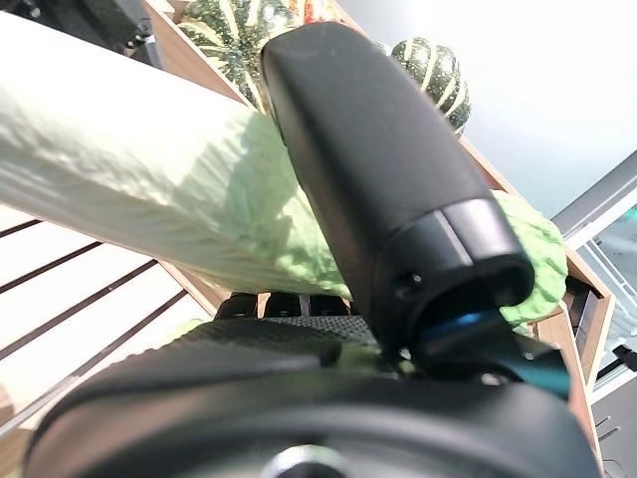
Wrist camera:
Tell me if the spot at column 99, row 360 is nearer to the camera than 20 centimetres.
no
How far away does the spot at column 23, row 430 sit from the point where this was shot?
32 centimetres or so.
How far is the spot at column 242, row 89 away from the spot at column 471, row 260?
43 centimetres or so.
